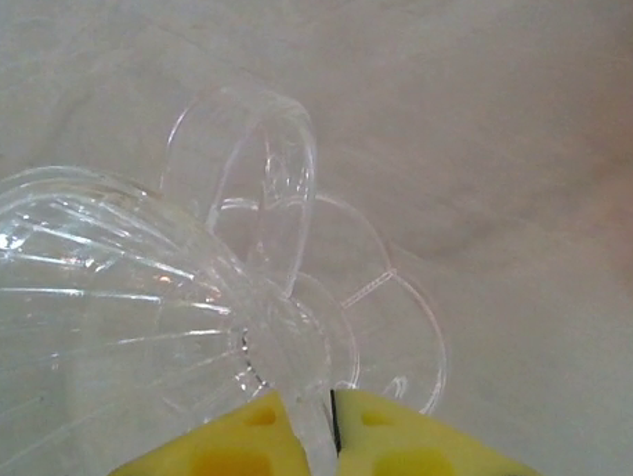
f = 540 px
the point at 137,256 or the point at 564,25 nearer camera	the point at 564,25
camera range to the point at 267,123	199 millimeters
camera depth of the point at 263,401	87 millimeters
